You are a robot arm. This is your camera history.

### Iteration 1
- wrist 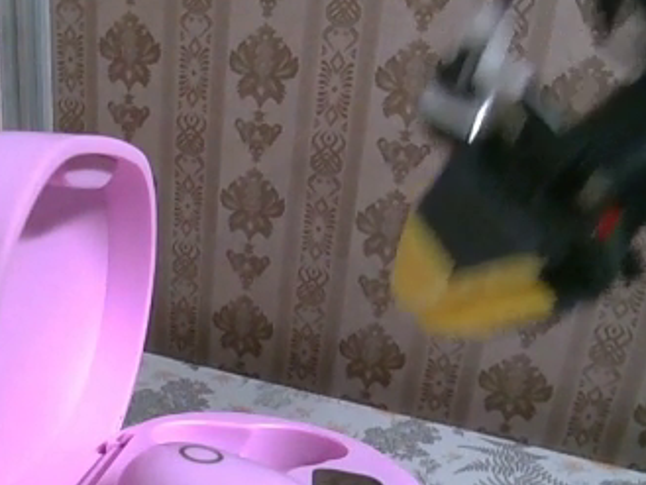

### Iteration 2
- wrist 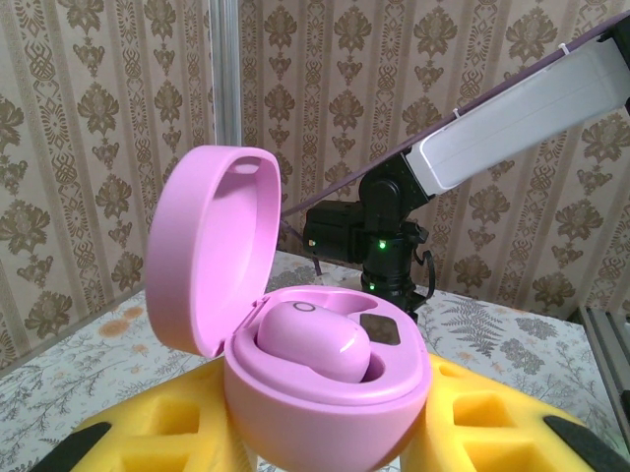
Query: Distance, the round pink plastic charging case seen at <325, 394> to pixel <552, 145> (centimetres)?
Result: 68.1
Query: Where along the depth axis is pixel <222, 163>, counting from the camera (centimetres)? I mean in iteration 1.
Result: 77.0
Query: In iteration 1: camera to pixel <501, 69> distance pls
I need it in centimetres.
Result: 38.0
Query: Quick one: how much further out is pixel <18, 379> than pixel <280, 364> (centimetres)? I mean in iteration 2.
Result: 39.6
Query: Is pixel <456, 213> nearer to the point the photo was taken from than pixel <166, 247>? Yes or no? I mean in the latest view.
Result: no
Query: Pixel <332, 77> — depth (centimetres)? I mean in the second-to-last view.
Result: 72.0
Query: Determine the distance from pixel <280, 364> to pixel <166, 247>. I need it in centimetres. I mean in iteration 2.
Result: 2.9
